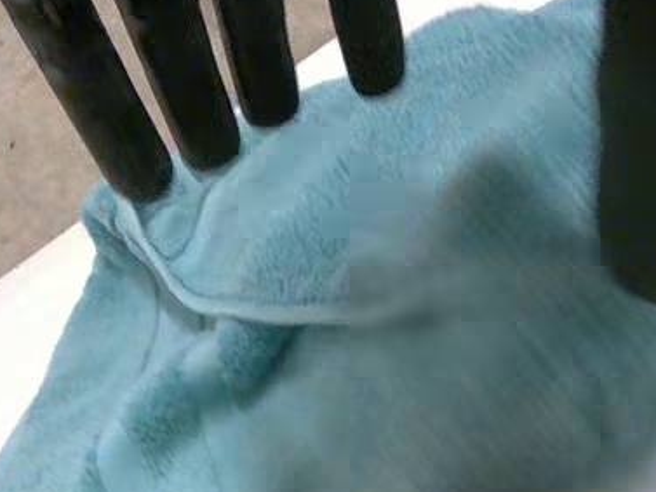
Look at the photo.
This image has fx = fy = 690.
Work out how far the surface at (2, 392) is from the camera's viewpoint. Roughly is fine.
479mm.
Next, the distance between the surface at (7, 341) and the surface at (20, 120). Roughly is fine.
251mm.
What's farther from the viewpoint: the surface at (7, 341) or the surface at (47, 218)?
The surface at (47, 218).
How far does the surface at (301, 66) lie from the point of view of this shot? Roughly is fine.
761mm.
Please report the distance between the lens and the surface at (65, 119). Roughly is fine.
704mm.
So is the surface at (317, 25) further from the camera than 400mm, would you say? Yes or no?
Yes.
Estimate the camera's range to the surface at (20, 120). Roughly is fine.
689mm.
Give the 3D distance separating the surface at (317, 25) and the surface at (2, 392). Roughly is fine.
514mm.
